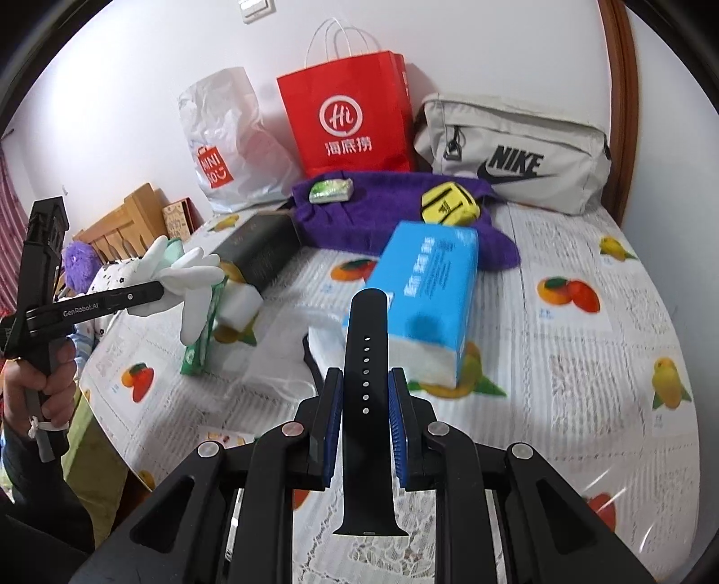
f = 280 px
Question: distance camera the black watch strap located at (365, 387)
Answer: Approximately 4.6 in.

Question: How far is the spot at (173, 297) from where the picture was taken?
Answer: Approximately 8.7 in.

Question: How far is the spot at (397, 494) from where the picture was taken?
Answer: Approximately 6.2 in.

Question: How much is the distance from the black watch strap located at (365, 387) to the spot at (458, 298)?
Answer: Approximately 4.6 in.

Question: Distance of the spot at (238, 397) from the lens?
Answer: Approximately 9.3 in.

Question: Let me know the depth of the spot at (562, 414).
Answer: Approximately 6.7 in.

